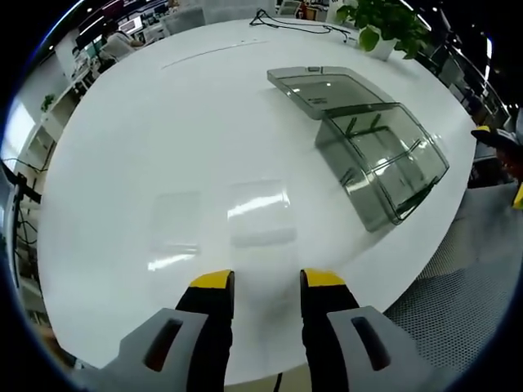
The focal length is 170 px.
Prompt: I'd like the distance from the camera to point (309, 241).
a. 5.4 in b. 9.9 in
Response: a

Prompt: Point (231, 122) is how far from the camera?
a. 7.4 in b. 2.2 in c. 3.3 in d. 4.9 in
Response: a

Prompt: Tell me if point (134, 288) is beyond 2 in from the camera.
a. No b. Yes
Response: b

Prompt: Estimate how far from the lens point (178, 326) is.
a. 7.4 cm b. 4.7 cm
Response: b

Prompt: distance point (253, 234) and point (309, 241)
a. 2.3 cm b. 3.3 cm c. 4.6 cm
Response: c

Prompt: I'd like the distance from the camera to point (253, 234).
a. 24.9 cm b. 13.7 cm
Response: b

